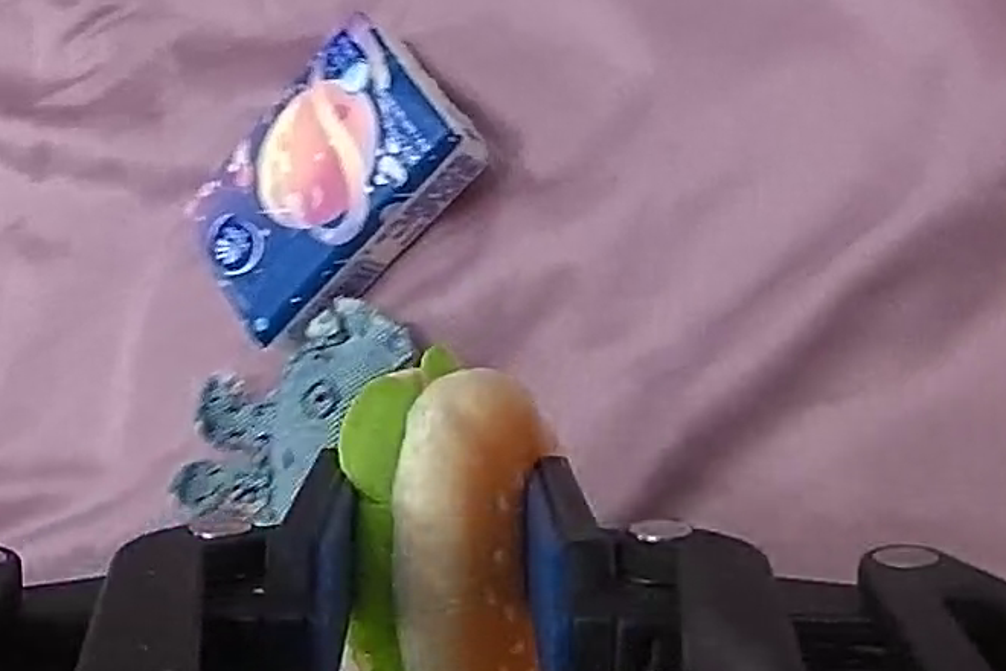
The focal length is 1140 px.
Sorting by position in the frame with the lowest in the image listed first, which of the blue packet near (366, 145) or the plush hamburger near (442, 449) comes first? Answer in JSON.
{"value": "the plush hamburger"}

At a constant speed, which of the plush hamburger or the blue packet near (366, 145) would the camera reach later if heading straight for it? Answer in JSON.
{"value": "the blue packet"}

Someone ordered these by distance from the lens, farthest first: the blue packet near (366, 145), then the plush hamburger. Is that wrong or correct? Answer in JSON.
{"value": "correct"}

